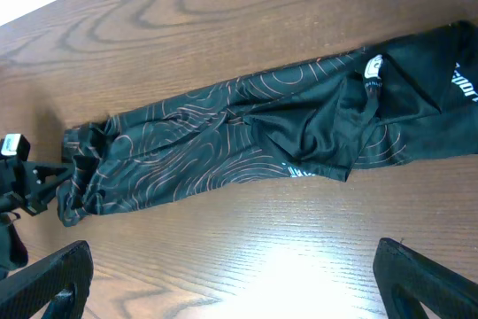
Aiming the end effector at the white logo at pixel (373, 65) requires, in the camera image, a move up.
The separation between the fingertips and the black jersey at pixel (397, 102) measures 25.5cm.
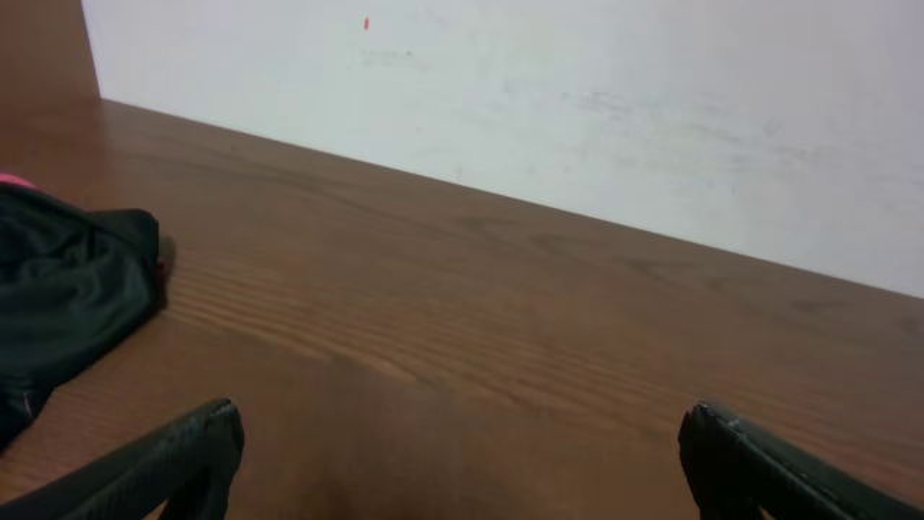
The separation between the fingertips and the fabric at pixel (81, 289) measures 31.3cm.
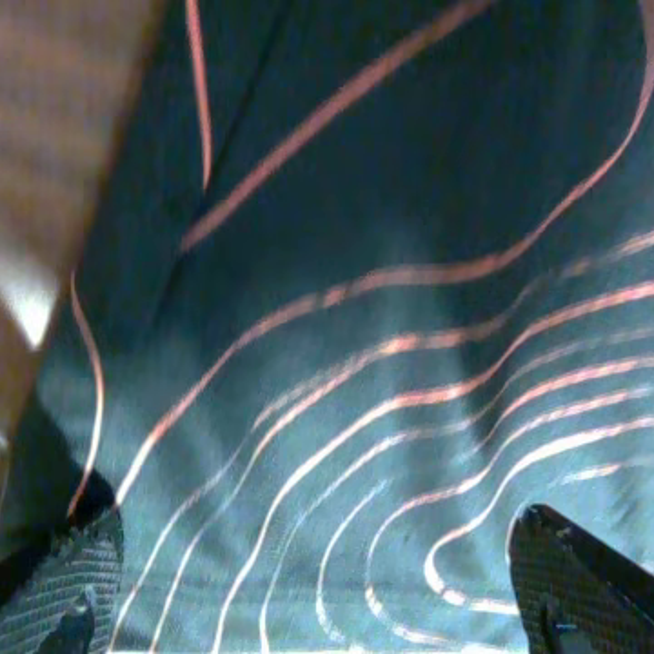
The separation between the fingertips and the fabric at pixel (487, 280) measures 5.0cm.
